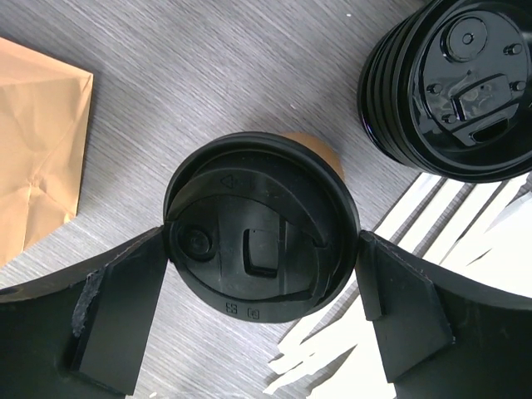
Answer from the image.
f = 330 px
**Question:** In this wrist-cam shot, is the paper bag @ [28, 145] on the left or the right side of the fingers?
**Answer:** left

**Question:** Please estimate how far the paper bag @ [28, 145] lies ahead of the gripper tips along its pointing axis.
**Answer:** approx. 4.9 centimeters

